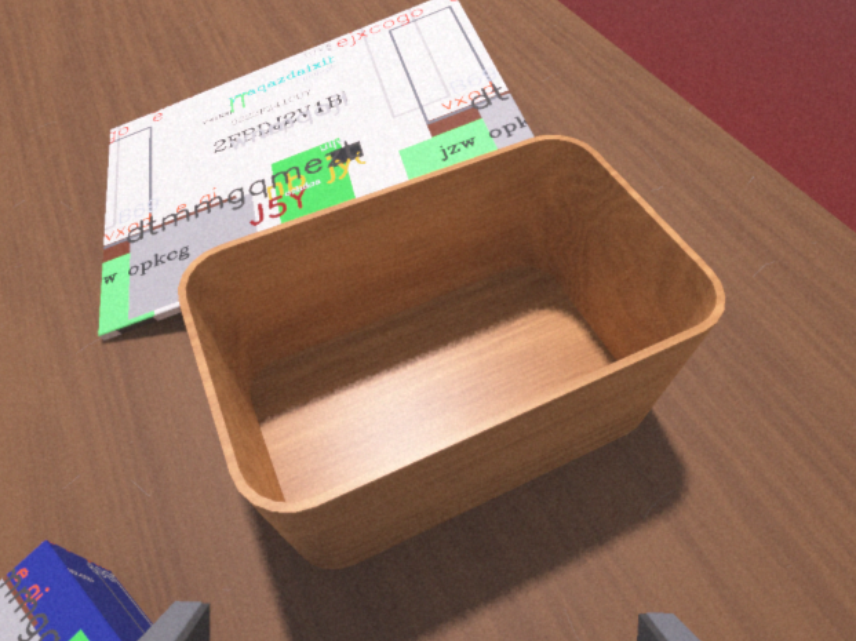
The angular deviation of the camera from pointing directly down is 35°.
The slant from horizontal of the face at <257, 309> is 90°.
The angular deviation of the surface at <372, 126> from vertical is 78°.
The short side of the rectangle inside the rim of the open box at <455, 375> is 95 millimetres.
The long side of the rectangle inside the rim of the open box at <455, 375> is 155 millimetres.
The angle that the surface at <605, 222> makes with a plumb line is 0°.
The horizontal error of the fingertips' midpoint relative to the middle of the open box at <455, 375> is 101 millimetres.
